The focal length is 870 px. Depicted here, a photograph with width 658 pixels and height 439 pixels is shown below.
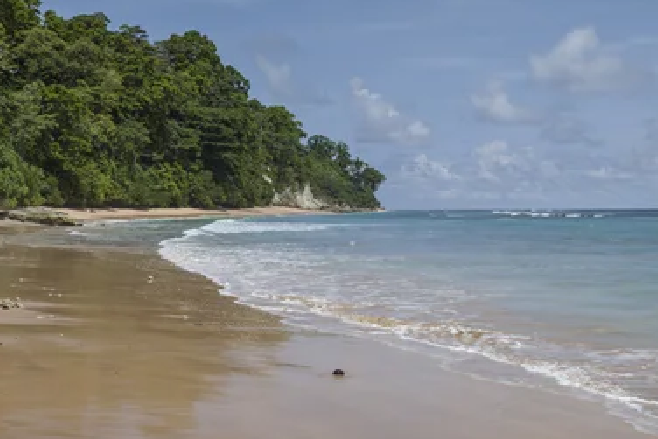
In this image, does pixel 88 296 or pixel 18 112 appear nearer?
pixel 88 296

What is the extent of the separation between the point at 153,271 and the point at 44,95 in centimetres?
4545

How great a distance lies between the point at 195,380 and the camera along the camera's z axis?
7.19 m

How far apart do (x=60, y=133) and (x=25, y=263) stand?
149 feet

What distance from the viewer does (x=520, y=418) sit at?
19.9 feet

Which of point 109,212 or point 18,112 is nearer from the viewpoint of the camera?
point 18,112

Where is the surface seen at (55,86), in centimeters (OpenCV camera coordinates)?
(-1855, -899, 6148)

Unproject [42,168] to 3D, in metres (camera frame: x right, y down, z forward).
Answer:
(-19.98, -3.49, 63.11)

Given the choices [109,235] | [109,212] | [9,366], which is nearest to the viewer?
[9,366]

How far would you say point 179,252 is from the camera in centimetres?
2717

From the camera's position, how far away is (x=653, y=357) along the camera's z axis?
29.4 ft

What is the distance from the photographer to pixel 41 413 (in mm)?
5756

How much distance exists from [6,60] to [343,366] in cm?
5639

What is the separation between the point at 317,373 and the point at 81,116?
59254 millimetres

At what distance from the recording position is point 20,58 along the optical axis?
206 ft

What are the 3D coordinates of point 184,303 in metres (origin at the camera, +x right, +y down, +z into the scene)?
(-2.16, 1.27, 13.22)

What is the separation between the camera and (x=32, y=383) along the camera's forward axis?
6717 millimetres

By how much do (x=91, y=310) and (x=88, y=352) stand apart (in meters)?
3.65

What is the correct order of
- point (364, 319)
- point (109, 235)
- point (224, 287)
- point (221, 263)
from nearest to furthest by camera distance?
point (364, 319)
point (224, 287)
point (221, 263)
point (109, 235)

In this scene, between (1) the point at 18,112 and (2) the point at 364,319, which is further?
(1) the point at 18,112

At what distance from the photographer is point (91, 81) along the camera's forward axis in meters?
72.1

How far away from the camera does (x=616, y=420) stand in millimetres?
6057

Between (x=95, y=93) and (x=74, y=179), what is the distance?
8377 mm
